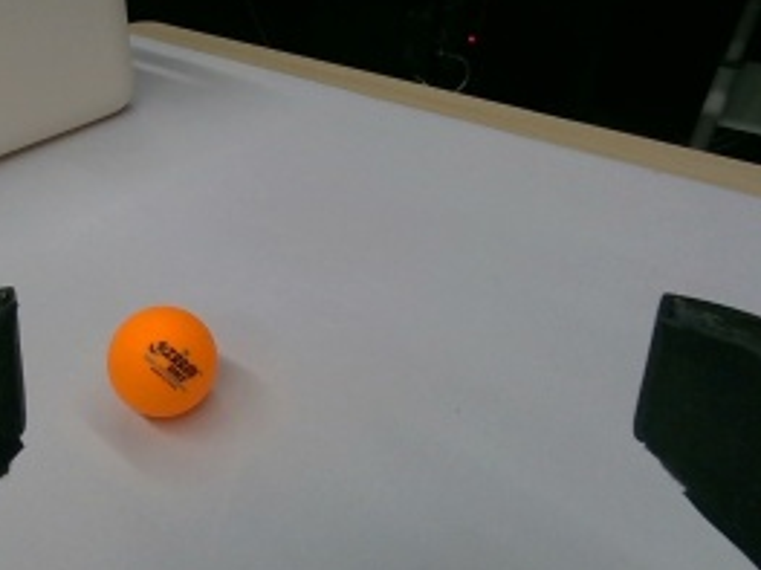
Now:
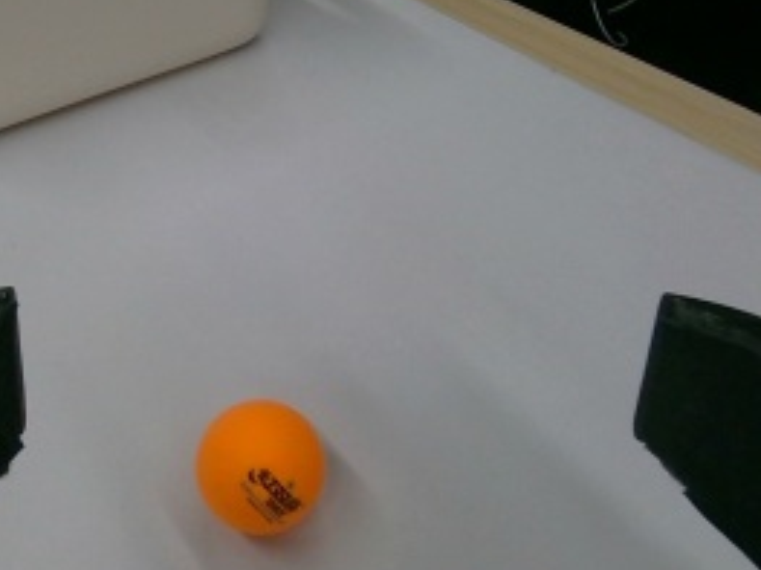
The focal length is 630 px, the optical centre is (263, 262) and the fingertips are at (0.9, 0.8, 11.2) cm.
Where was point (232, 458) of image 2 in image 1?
[135, 341]
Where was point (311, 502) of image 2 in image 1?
[208, 376]
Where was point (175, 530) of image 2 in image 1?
[93, 433]
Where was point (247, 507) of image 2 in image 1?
[151, 376]
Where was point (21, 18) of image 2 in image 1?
out of view
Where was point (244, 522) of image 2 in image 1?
[151, 401]
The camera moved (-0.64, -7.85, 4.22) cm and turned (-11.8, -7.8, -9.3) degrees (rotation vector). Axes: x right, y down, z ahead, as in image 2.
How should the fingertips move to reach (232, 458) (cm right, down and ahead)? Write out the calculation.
In image 1: (135, 341)
Lens distortion: small
Corrected for the turn = (135, 341) rotated by (11.8, 7.8, 9.3) degrees = (222, 196)
Parallax in y = 196 − 458 = -262 px
Pixels from centre = 196 − 262 = -66 px
Depth = (focal length × move down − pixels from centre × move ahead) ÷ parallax = (630 × (-7.85) − (-66) × 4.22) ÷ (-262) = (-4945.5 − (-278.52)) ÷ (-262) = -4666.98 ÷ (-262) = 17.8 cm
Right of the camera = (x − centre x) × depth ÷ focal length = (232 − 263) × 17.8 ÷ 630 = -0.9 cm
Down from the camera = (y − centre y) × depth ÷ focal length = (458 − 262) × 17.8 ÷ 630 = 5.5 cm
From the fingertips = (right, down, depth) − fingertips = (-0.9, 5.5, 17.8) − (0.9, 0.8, 11.2) = (-1.8, 4.7, 6.6) cm
Would the fingertips close on that exact spot? no
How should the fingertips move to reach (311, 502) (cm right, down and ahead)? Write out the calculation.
In image 1: (208, 376)
Lens distortion: small
Corrected for the turn = (208, 376) rotated by (11.8, 7.8, 9.3) degrees = (287, 242)
Parallax in y = 242 − 502 = -260 px
Pixels from centre = 242 − 262 = -20 px
Depth = (focal length × move down − pixels from centre × move ahead) ÷ parallax = (630 × (-7.85) − (-20) × 4.22) ÷ (-260) = (-4945.5 − (-84.4)) ÷ (-260) = -4861.1 ÷ (-260) = 18.7 cm
Right of the camera = (x − centre x) × depth ÷ focal length = (311 − 263) × 18.7 ÷ 630 = 1.4 cm
Down from the camera = (y − centre y) × depth ÷ focal length = (502 − 262) × 18.7 ÷ 630 = 7.1 cm
From the fingertips = (right, down, depth) − fingertips = (1.4, 7.1, 18.7) − (0.9, 0.8, 11.2) = (0.5, 6.3, 7.5) cm
Would the fingertips close on that exact spot? no
